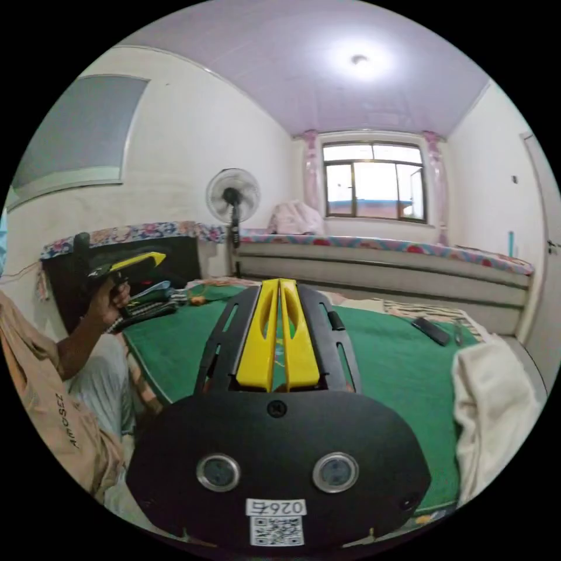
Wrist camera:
A straight line from the surface at (189, 369) to the surface at (337, 220) would be 3.38 meters long.
The camera sees the surface at (367, 333) at a depth of 0.58 meters.
Measured point to point, the surface at (284, 152) and the surface at (367, 333) are 3.57 meters apart.
In camera coordinates, the surface at (387, 292) has a depth of 1.25 meters.
For the surface at (279, 173) versus the surface at (299, 260), the deeper object is the surface at (279, 173).
The real-world distance between the surface at (387, 292) and the surface at (299, 260) is approximately 0.88 meters.
